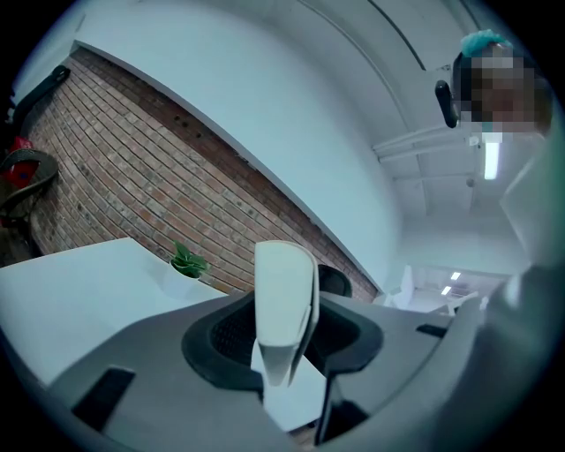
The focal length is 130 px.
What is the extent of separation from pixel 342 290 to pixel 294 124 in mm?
1086

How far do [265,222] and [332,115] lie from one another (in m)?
1.22

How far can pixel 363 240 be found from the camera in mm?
1296

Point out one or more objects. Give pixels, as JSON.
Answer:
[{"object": "white glasses case", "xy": [284, 292]}]

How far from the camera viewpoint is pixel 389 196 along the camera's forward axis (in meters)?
1.75

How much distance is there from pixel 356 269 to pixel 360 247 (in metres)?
0.40

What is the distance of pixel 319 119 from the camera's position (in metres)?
0.94

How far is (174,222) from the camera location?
598mm

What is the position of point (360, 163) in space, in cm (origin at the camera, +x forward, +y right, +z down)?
(125.9, 84.5, -67.5)

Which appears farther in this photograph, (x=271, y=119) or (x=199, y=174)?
(x=271, y=119)

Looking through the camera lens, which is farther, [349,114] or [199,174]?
[349,114]

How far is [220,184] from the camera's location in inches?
28.24

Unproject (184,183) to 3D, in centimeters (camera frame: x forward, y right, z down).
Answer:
(61.6, -54.0, -23.3)

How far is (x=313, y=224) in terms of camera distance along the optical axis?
1.09m

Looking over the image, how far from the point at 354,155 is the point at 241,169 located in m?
1.15

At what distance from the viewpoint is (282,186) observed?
82.3cm

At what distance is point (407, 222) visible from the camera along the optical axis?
90.38 inches
